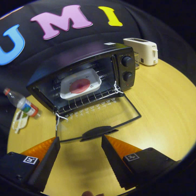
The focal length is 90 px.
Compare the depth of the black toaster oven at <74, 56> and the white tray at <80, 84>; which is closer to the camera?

The black toaster oven

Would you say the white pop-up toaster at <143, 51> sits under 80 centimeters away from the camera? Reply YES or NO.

YES

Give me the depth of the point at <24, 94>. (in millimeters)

531 millimeters

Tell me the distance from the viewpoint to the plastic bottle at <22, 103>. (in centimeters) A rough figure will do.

25 centimeters

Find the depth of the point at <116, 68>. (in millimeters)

238 millimeters

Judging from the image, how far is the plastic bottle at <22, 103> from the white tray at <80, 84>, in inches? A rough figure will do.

10 inches

